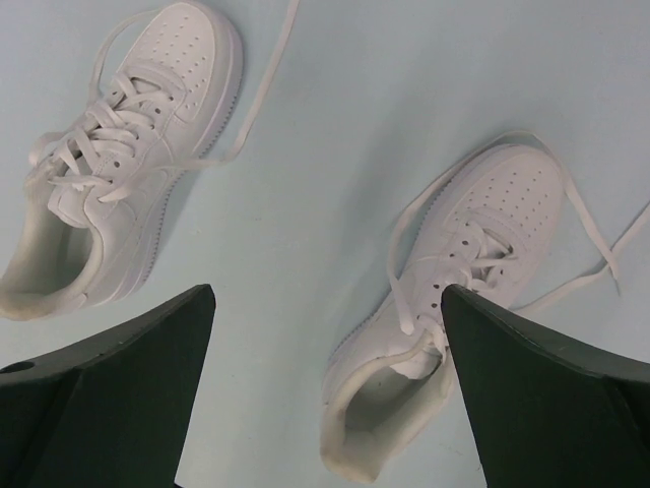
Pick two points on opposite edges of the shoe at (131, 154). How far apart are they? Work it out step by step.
True span ≈ 28.0 cm
Edge pixels: (18, 319), (225, 18)
Span in the image = √((225 − 18)² + (319 − 18)²) = 365 px
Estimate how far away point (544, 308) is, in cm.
35.2
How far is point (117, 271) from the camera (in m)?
0.32
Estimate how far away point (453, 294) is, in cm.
14.0
